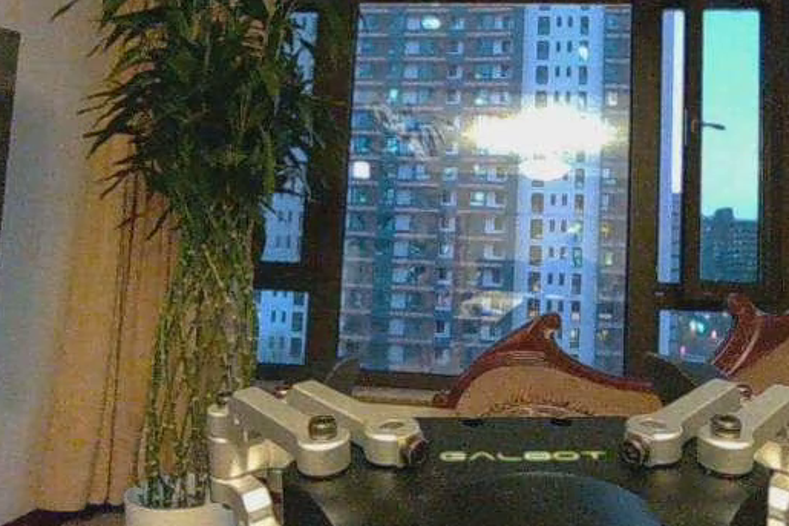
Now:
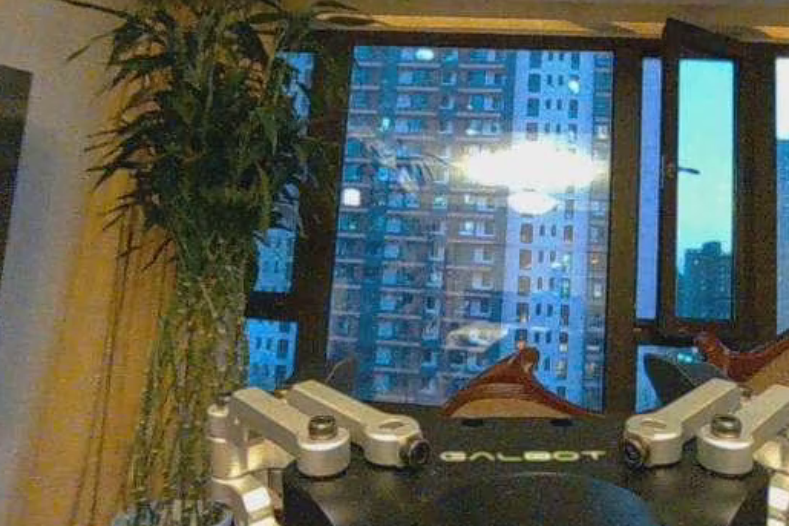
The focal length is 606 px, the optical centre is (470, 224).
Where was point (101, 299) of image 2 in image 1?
[106, 271]
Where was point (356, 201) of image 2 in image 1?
[365, 174]
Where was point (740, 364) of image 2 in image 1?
[774, 325]
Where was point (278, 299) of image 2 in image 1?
[288, 270]
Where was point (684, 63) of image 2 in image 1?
[707, 14]
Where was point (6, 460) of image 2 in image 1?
[17, 435]
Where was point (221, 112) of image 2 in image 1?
[220, 71]
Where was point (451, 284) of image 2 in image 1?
[463, 255]
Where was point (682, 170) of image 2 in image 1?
[707, 126]
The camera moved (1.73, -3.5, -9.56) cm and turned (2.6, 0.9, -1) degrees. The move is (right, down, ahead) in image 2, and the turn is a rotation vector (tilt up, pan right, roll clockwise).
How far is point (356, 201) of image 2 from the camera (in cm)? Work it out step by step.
Same point in image 1: (365, 174)
Lens distortion: small
Corrected for the turn = (365, 174) rotated by (-2.6, -0.9, 1) degrees = (356, 200)
Parallax in y = 200 - 201 = -1 px, too small to triangulate
Depth by eye ≈ 273.2 cm
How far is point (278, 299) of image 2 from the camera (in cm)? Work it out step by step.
Same point in image 1: (288, 270)
Lens distortion: small
Corrected for the turn = (288, 270) rotated by (-2.6, -0.9, 1) degrees = (276, 295)
Parallax in y = 295 - 299 = -4 px, too small to triangulate
Depth by eye ≈ 269.7 cm
